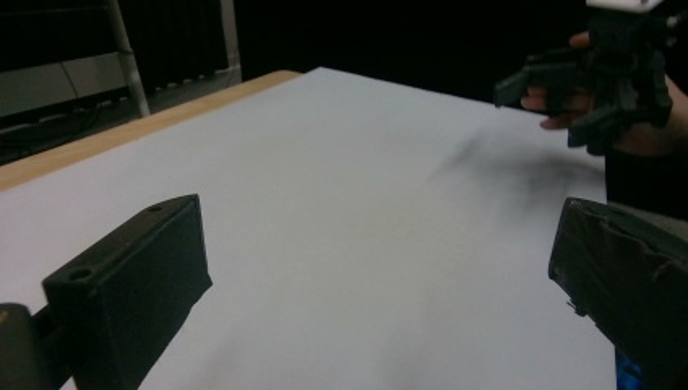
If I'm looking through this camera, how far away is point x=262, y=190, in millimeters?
353 mm
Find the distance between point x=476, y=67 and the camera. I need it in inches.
34.6 in
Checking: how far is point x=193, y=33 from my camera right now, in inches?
83.2 in
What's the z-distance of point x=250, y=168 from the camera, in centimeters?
38.6 cm
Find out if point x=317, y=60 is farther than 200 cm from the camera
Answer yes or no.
no
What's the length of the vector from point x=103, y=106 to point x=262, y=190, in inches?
80.2 in
